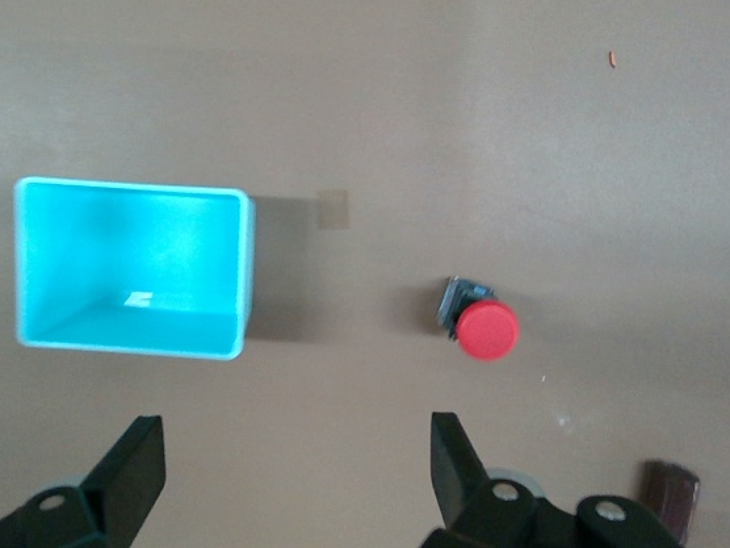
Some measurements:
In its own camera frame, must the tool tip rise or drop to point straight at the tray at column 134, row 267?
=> up
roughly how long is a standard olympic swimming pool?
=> 50 metres
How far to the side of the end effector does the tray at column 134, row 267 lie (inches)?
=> 5.6 left
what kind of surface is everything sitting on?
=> it's a plain, smooth grey-beige surface with a few small marks and specks.
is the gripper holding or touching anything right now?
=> it doesn't look like it's holding anything
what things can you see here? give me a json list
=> ["bright blue rectangular bin", "small item with a round red top and a dark body", "dark brown cylindrical object", "tiny orange-brown bit", "black gripper fingers"]
